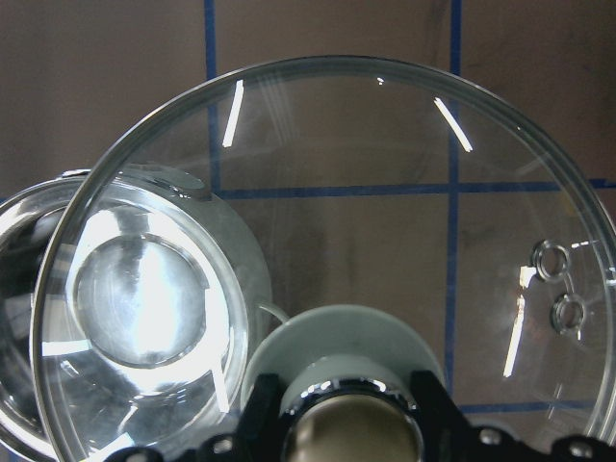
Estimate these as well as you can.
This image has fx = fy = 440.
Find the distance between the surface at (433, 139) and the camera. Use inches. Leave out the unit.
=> 14.6
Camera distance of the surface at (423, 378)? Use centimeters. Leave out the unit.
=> 14.6
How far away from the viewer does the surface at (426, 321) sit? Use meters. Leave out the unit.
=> 0.470
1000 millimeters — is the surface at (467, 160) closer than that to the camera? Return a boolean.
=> true
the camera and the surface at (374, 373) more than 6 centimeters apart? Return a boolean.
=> true
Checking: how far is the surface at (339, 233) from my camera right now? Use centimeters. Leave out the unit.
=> 46.0
